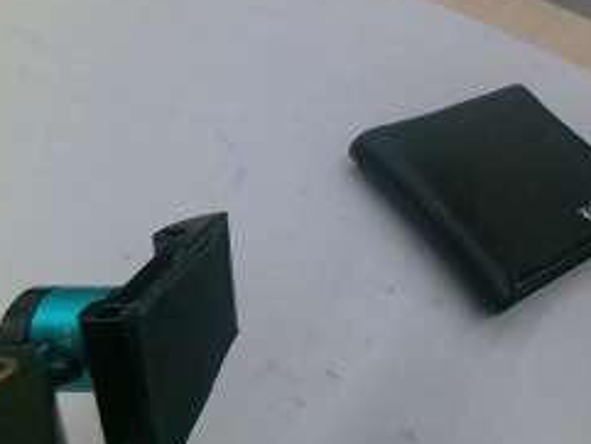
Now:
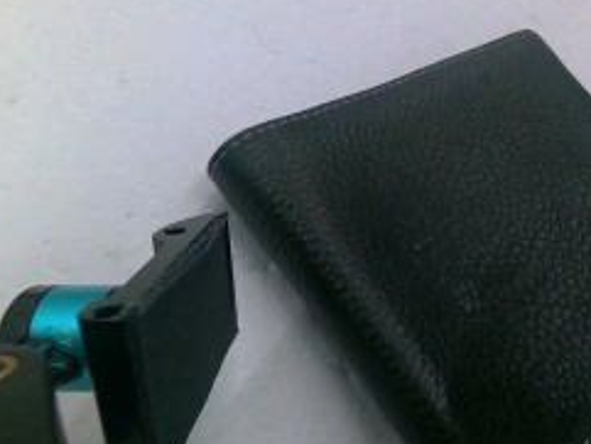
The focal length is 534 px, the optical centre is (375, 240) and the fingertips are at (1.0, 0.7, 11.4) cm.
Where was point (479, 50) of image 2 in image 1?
[489, 94]
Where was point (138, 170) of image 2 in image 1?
[311, 153]
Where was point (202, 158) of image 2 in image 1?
[343, 149]
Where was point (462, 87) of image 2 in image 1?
[480, 112]
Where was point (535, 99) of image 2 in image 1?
[523, 119]
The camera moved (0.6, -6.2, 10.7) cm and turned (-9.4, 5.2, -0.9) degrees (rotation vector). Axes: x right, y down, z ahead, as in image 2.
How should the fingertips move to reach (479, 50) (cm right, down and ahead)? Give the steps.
In image 1: (489, 94)
Lens distortion: small
With the camera's turn undone = (489, 94) rotated by (9.4, -5.2, 0.9) degrees = (447, -1)
Parallax in y = -1 - 50 = -51 px
Pixels from centre = -1 - 240 = -241 px
Depth = (focal length · move down - pixels from centre · move ahead) / parallax = (534 · (-6.2) - (-241) · 10.7) / (-51) = (-3310.8 - (-2578.7)) / (-51) = -732.1 / (-51) = 14.4 cm
Right of the camera = (x - centre x) · depth / focal length = (479 - 375) · 14.4 / 534 = 2.8 cm
Down from the camera = (y - centre y) · depth / focal length = (50 - 240) · 14.4 / 534 = -5.1 cm
From the fingertips = (right, down, depth) - fingertips = (2.8, -5.1, 14.4) - (1.0, 0.7, 11.4) = (1.8, -5.8, 3.0) cm
Between the fingers? no
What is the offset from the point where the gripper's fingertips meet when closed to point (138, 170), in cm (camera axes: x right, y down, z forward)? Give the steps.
In image 1: (311, 153)
Lens distortion: small
With the camera's turn undone = (311, 153) rotated by (9.4, -5.2, 0.9) degrees = (259, 56)
Parallax in x = 259 - 138 = 121 px
Pixels from centre = 259 - 375 = -116 px
Depth = (focal length · move right - pixels from centre · move ahead) / parallax = (534 · 0.6 - (-116) · 10.7) / 121 = (320.4 - (-1241.2)) / 121 = 1561.6 / 121 = 12.9 cm
Right of the camera = (x - centre x) · depth / focal length = (138 - 375) · 12.9 / 534 = -5.7 cm
Down from the camera = (y - centre y) · depth / focal length = (170 - 240) · 12.9 / 534 = -1.7 cm
From the fingertips = (right, down, depth) - fingertips = (-5.7, -1.7, 12.9) - (1.0, 0.7, 11.4) = (-6.7, -2.4, 1.5) cm
Between the fingers? no
